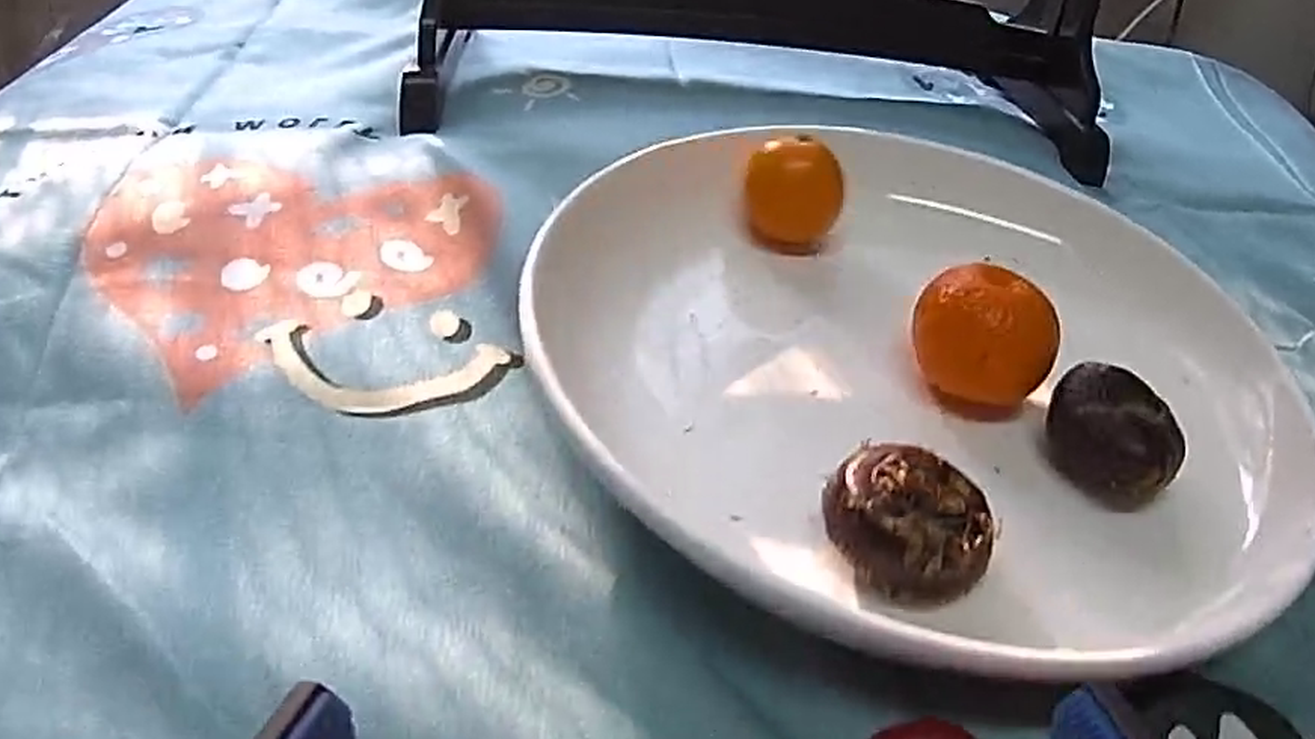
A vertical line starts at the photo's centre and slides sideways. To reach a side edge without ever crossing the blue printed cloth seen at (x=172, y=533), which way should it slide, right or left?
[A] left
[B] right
B
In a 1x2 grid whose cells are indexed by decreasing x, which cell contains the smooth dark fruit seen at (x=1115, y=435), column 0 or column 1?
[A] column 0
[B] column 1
A
